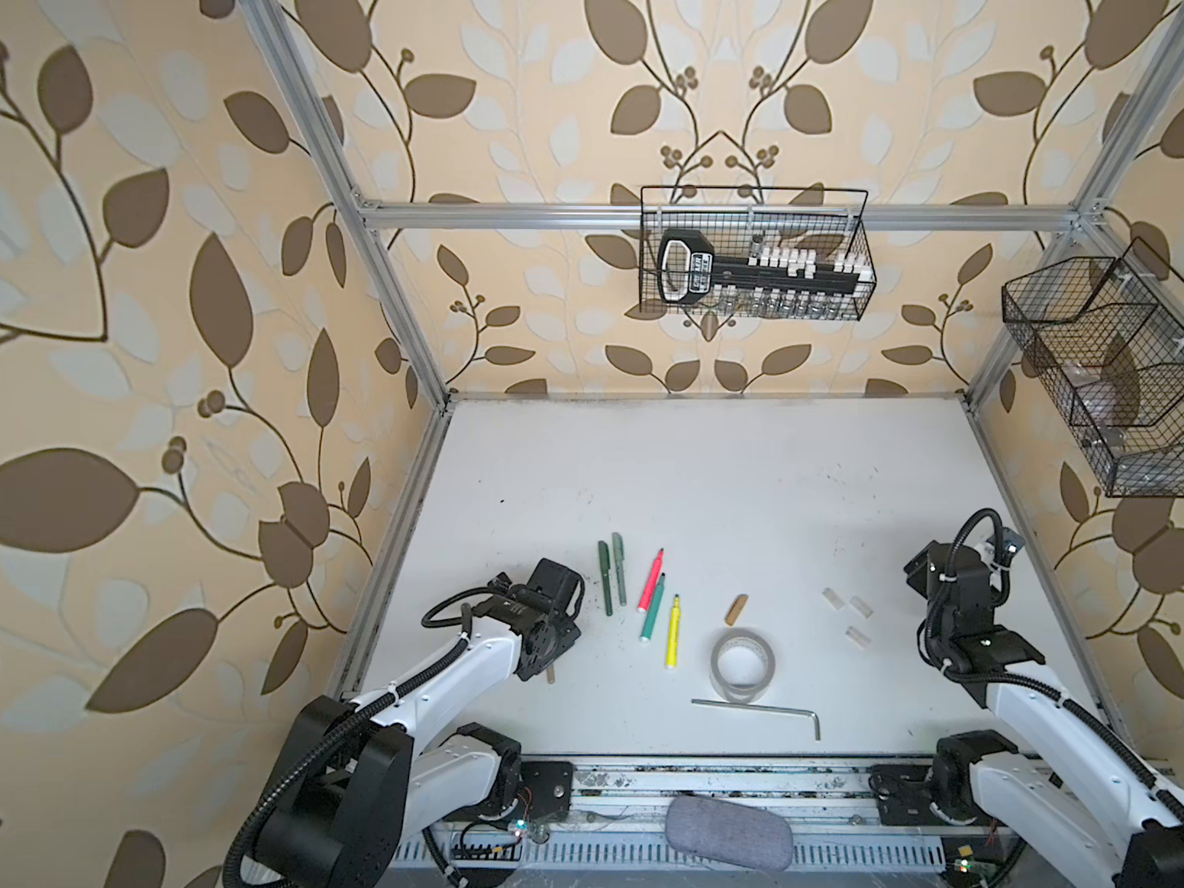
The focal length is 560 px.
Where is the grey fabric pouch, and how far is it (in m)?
(720, 831), 0.694 m
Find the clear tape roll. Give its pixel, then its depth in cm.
(743, 664), 86.3 cm
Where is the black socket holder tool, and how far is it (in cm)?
(689, 271), 85.2 cm
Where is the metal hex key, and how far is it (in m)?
(762, 708), 0.825 m
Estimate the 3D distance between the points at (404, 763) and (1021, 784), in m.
0.599
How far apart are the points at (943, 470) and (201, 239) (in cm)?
120.6
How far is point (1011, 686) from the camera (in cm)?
55.9
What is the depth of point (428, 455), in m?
1.189
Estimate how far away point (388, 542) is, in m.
1.064
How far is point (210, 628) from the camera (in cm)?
67.2
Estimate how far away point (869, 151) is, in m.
0.869
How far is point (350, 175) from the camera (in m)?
0.904
